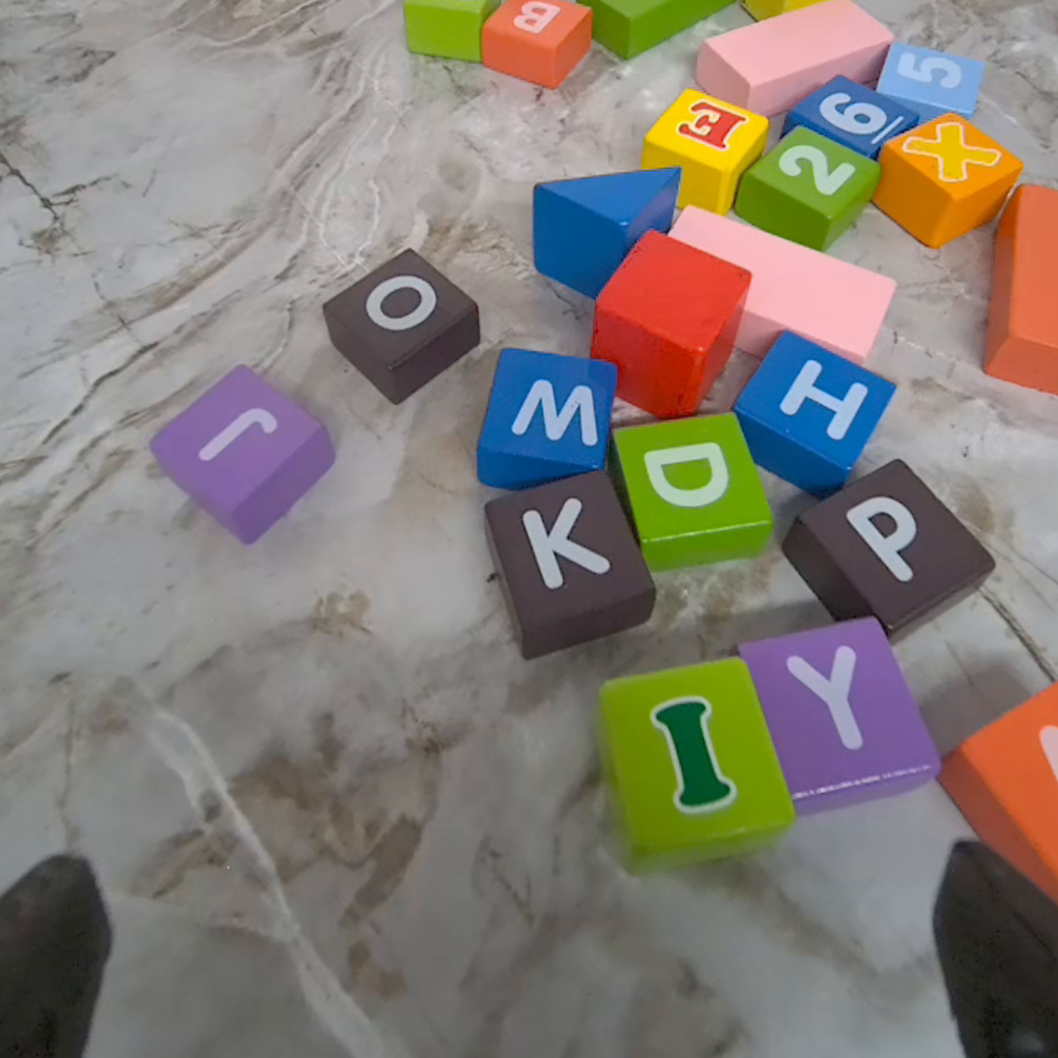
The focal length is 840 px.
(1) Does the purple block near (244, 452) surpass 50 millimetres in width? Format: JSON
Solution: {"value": false}
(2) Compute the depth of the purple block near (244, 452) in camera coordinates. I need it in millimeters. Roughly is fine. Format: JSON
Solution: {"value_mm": 192}
